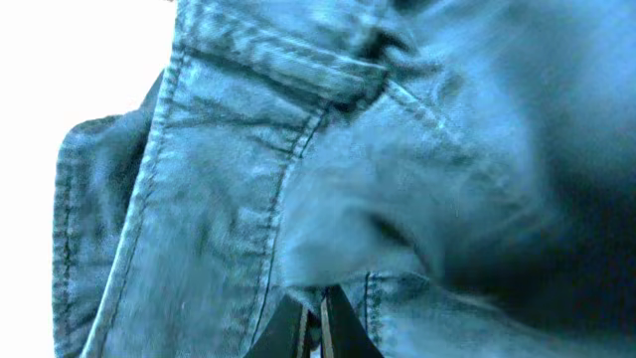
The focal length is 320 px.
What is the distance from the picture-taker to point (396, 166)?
0.446ft

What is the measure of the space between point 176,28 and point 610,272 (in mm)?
196

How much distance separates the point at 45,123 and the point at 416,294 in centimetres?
17.5

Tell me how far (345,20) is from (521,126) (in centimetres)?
8.6

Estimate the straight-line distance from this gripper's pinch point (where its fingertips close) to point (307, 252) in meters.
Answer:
0.037

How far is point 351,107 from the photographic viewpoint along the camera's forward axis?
138 millimetres

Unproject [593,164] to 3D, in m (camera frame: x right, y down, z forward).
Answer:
(0.109, -0.006, 0.125)

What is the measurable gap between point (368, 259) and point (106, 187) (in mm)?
113

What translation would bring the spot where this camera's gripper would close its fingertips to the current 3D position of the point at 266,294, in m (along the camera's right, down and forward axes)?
(-0.020, 0.014, 0.037)

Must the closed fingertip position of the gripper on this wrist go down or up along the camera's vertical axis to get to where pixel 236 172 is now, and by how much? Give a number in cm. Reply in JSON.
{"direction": "up", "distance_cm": 3.7}

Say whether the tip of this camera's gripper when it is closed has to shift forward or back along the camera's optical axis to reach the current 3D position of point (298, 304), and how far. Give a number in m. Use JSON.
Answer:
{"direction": "back", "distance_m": 0.020}

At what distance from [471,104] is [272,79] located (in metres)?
0.085

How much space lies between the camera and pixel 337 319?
0.223ft

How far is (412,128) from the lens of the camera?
13.7cm

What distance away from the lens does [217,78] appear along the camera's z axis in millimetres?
131

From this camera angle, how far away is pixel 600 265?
0.126m

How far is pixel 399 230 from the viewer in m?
0.134

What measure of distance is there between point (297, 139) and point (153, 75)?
66 millimetres

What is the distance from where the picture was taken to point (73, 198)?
5.26 inches

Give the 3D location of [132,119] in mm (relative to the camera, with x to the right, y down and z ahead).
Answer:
(-78, -25, 134)

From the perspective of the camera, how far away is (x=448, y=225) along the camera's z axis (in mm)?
133

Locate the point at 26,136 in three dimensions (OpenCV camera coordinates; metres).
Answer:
(-0.127, -0.019, 0.139)
